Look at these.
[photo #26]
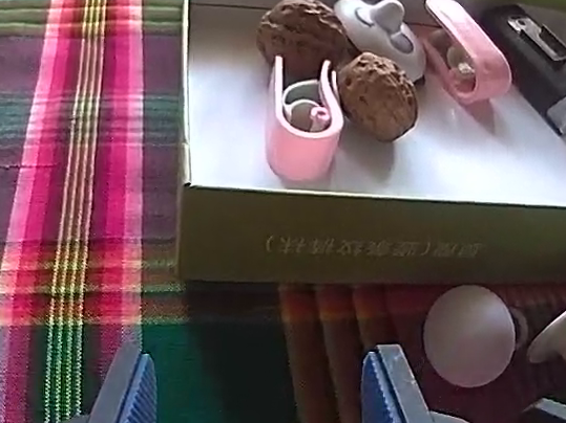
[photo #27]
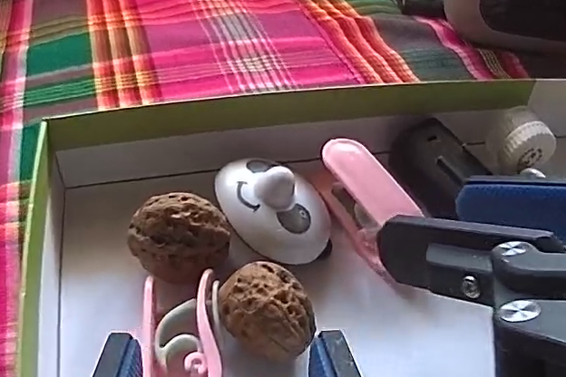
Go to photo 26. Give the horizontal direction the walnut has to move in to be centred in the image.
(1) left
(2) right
(1)
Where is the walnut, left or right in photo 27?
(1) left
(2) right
(1)
